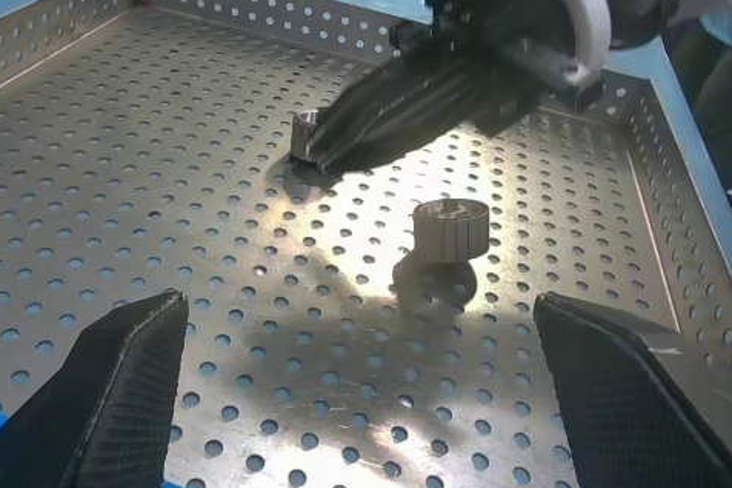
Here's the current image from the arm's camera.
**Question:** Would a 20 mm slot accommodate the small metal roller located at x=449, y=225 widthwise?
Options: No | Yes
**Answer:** No

